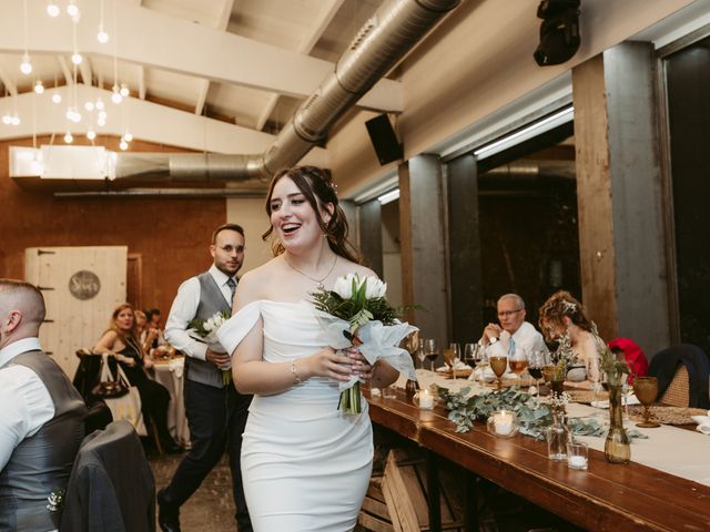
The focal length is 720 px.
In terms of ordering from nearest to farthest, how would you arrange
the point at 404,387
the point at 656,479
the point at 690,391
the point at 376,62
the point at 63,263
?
the point at 656,479 → the point at 690,391 → the point at 404,387 → the point at 376,62 → the point at 63,263

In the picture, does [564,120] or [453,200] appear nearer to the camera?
[564,120]

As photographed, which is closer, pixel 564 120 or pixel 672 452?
pixel 672 452

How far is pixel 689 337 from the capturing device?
4.62 m

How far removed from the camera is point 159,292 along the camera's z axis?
12.4 metres

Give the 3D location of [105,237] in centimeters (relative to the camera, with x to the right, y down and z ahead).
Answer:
(-425, -48, 1230)

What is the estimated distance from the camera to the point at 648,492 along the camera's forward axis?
165cm

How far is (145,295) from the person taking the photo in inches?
484

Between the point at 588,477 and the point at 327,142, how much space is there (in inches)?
428

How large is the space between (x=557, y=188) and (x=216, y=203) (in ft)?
19.4

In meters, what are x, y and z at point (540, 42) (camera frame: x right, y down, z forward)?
(1.27, -1.53, 4.93)

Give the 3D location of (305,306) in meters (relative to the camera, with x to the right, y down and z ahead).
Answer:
(-0.14, 0.12, 2.05)

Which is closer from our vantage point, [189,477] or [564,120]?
[189,477]

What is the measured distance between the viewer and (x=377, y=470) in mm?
4207

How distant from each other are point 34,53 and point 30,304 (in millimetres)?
6532

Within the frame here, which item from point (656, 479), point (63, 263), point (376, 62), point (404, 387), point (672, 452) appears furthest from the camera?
point (63, 263)

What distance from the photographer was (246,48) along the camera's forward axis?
8.07 metres

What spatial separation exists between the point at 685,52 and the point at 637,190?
36.2 inches

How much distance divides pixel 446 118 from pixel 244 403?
4.48 m

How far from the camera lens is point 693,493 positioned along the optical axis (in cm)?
164

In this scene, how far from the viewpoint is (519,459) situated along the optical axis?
207 cm

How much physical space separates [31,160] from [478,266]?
7.00 m

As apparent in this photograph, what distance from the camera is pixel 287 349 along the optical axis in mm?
2043
